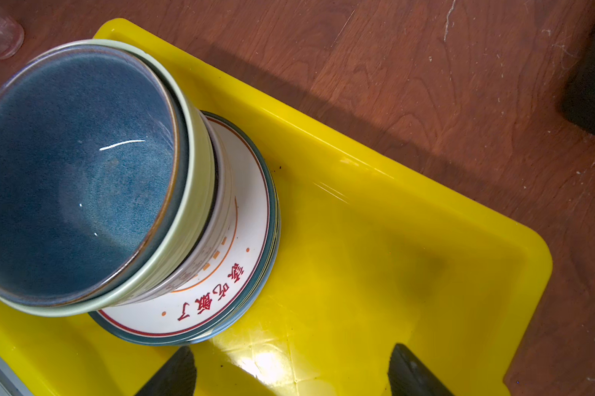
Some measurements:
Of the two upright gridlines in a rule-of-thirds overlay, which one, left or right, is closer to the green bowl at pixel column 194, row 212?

left

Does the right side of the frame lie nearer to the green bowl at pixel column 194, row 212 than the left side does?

no

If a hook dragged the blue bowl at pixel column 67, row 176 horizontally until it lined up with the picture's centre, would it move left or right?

right

